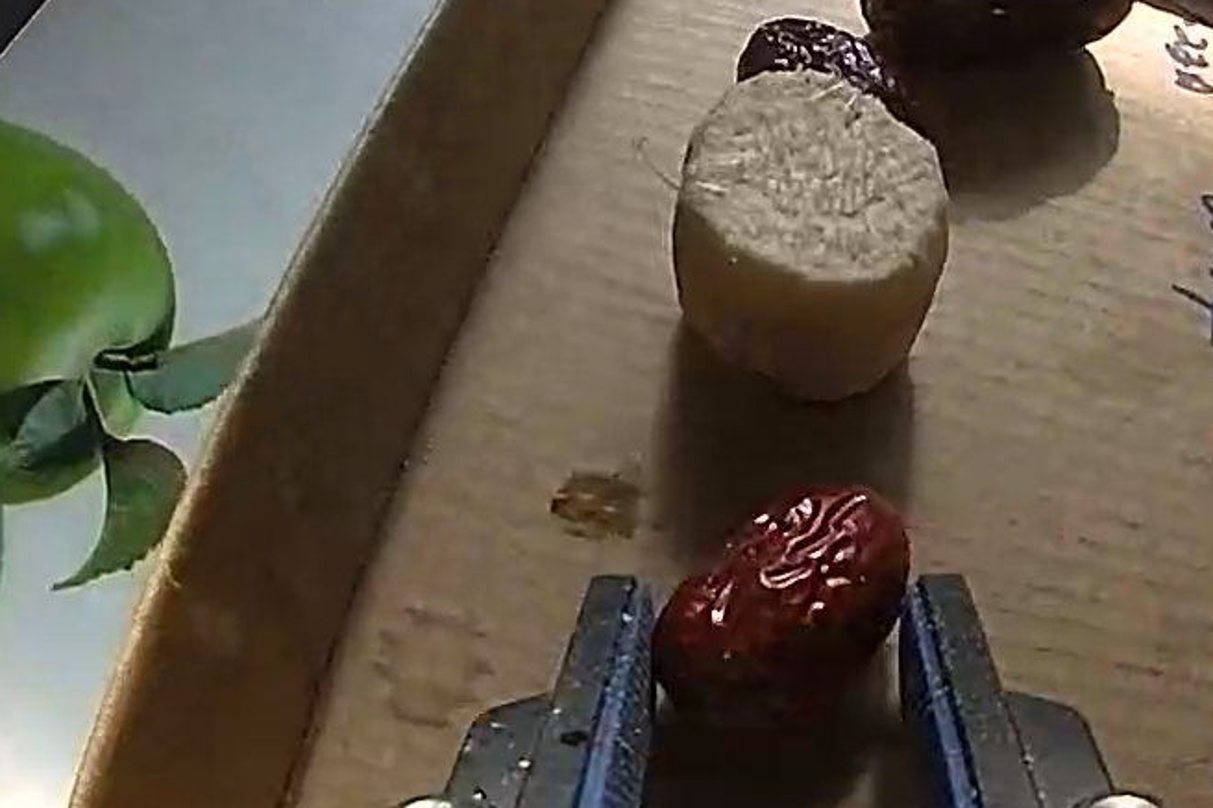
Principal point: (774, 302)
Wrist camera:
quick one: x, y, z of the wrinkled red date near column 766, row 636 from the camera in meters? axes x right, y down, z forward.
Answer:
(-0.001, 0.033, 0.111)
